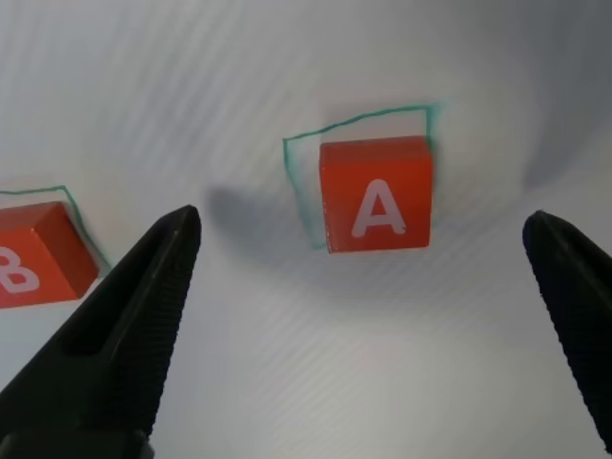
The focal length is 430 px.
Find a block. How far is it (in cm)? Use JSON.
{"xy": [16, 246], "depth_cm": 12.7}
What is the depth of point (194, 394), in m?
0.187
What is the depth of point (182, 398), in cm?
18.9
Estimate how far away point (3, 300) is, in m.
0.139
